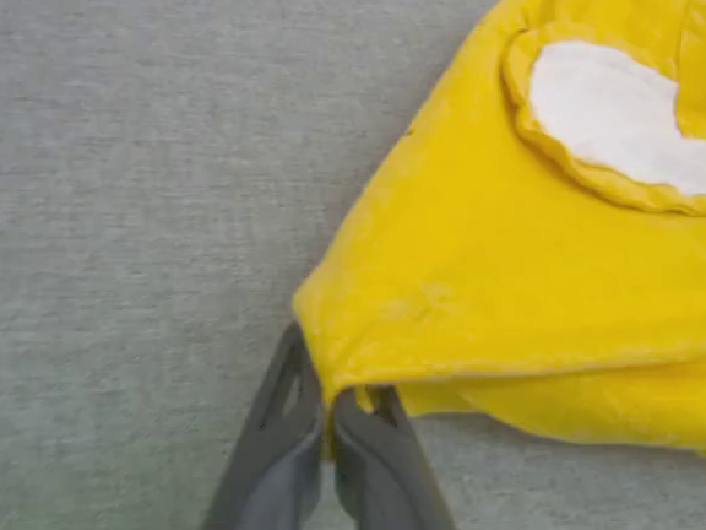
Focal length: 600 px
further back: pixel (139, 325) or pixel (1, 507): pixel (139, 325)
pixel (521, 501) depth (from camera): 0.127 m
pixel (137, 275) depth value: 0.125 m
